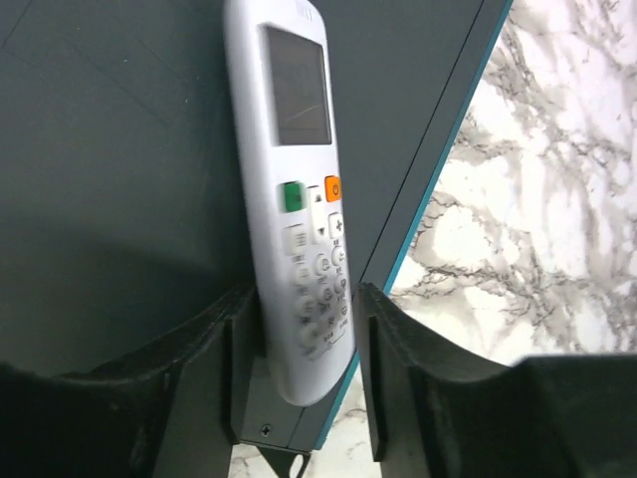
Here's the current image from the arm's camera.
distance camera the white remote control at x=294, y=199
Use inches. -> 5.3 inches.
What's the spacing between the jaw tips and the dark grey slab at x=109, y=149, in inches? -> 3.3 inches.
